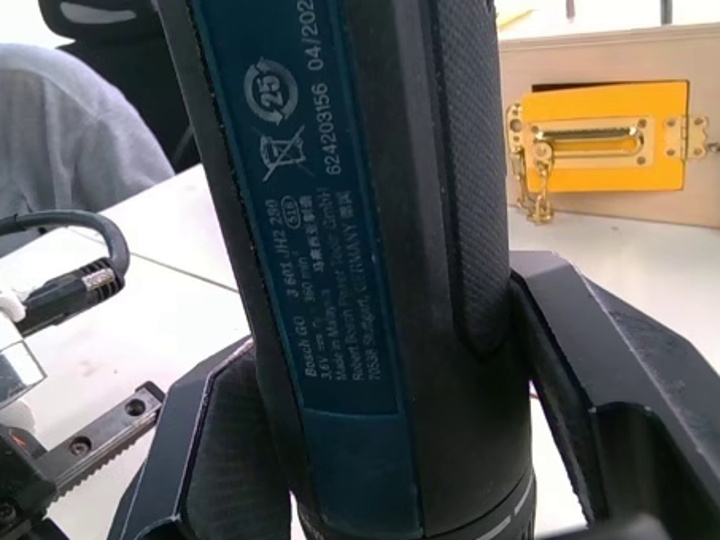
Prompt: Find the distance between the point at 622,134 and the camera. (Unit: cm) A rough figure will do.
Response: 38 cm

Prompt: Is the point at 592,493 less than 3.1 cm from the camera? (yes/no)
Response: No

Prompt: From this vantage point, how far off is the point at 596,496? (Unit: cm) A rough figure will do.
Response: 6 cm

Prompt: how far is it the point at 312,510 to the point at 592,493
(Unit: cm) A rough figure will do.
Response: 4 cm

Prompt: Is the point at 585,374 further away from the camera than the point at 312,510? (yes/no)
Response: No

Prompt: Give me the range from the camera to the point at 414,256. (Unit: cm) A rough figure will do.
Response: 7 cm

